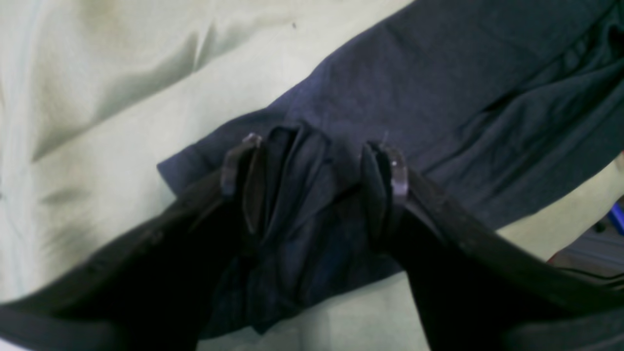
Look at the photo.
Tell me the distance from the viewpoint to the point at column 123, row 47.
15.1 cm
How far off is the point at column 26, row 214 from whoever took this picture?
14.9 cm
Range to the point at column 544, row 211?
16.8 cm
